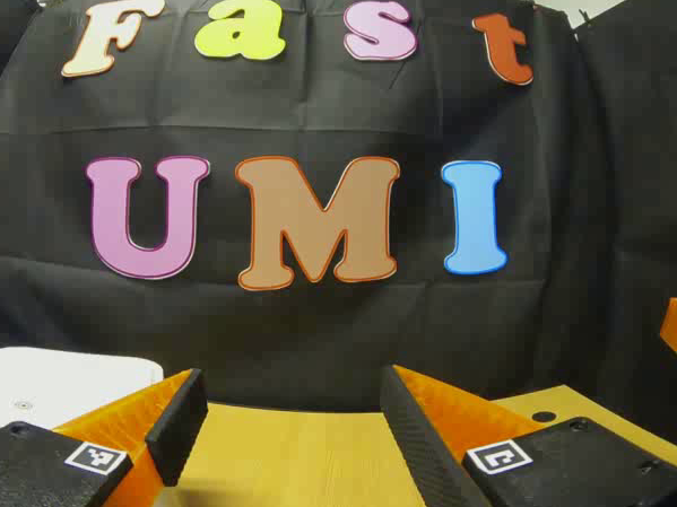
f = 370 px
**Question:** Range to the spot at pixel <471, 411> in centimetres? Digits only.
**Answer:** 10.7

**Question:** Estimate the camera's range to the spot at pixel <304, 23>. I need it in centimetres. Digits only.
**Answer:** 71.3

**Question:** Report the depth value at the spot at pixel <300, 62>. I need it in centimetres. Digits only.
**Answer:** 72.4

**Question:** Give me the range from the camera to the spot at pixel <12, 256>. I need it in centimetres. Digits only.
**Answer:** 62.6

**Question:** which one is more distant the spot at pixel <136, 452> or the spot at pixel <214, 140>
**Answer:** spot at pixel <214, 140>

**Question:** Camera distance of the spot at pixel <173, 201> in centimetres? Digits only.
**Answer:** 70.8

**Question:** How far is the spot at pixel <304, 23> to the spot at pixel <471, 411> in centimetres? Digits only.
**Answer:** 93.8

